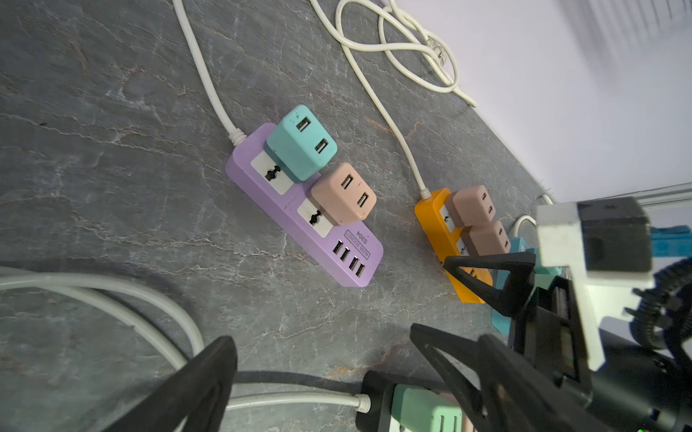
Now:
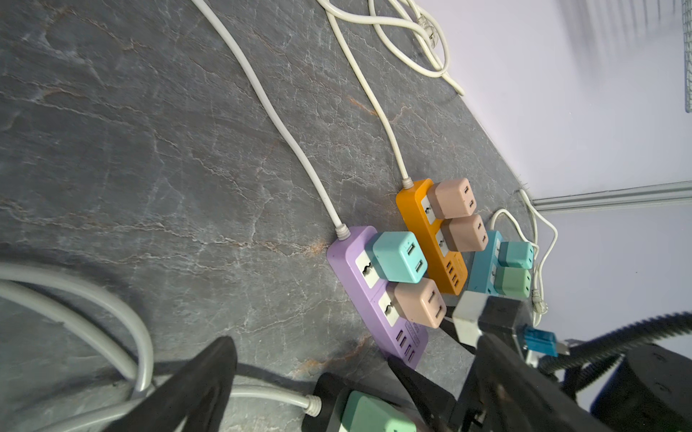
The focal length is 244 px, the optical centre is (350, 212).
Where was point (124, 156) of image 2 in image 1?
[178, 182]
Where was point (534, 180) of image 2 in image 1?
[557, 185]
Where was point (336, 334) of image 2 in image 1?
[363, 341]
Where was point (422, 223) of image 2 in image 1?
[442, 231]
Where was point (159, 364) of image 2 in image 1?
hidden
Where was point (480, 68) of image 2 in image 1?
[490, 80]
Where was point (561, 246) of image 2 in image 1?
hidden
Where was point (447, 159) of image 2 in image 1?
[463, 169]
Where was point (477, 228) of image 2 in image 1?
[498, 234]
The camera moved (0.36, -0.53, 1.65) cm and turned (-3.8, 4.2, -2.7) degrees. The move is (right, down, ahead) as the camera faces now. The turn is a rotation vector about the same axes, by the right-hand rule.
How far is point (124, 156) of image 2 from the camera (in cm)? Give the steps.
In image 1: (178, 182)
Lens distortion: small
Corrected for the turn = (178, 182) rotated by (3.8, -4.2, 2.7) degrees = (150, 154)
Shift in x = 150 - 124 = 26 px
Pixels from centre = 150 - 350 = -200 px
Depth = (focal length × move right - pixels from centre × move ahead) / shift = (244 × 0.36 - (-200) × 1.65) / 26 = (87.84 - (-330)) / 26 = 417.84 / 26 = 16.1 cm
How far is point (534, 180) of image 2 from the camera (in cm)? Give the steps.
In image 1: (557, 185)
Lens distortion: small
Corrected for the turn = (557, 185) rotated by (3.8, -4.2, 2.7) degrees = (531, 179)
Shift in x = 531 - 534 = -3 px, too small to triangulate
Depth ≈ 68.3 cm
